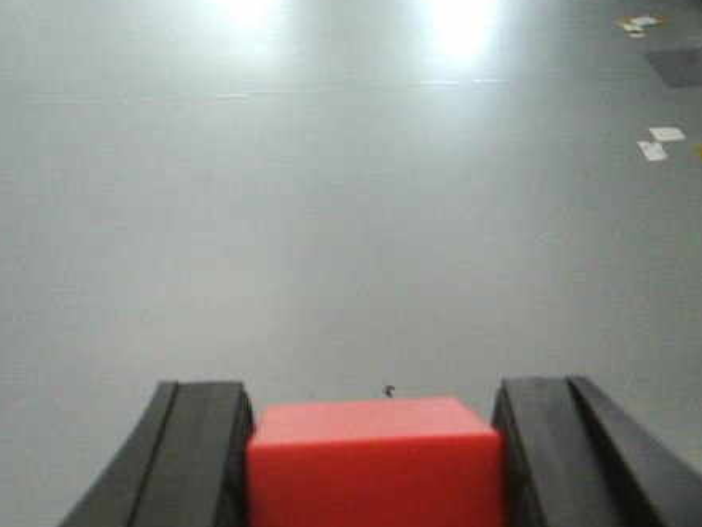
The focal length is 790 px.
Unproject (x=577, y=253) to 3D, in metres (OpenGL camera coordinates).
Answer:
(0.445, 0.019, -1.537)

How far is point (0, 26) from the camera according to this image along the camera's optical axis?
2156mm

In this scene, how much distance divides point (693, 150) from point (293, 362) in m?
1.048

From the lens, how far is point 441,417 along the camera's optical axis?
0.115 m

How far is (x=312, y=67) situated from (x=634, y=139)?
812 mm

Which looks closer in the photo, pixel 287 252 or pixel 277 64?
pixel 287 252

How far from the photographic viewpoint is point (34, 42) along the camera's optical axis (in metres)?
2.096

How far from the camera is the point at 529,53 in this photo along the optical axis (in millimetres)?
2048

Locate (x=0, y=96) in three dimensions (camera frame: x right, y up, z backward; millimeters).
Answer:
(-849, 408, -1919)

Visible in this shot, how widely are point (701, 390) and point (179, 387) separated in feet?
4.461

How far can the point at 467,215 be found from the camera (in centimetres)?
161.6

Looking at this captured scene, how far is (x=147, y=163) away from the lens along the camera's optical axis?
1736 mm

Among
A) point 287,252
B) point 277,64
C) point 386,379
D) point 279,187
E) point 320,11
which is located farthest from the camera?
point 320,11

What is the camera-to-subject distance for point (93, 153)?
5.772 feet

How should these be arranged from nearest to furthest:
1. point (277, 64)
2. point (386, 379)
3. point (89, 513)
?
point (89, 513), point (386, 379), point (277, 64)

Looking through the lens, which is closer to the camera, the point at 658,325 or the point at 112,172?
the point at 658,325

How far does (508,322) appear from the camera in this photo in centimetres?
142.1

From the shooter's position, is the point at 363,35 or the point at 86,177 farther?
the point at 363,35

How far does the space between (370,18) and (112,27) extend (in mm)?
712

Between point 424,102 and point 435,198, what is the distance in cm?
35.4

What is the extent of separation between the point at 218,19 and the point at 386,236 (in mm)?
979

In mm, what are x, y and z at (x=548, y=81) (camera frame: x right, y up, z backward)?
(500, 459, -1953)

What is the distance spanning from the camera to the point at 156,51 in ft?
6.761
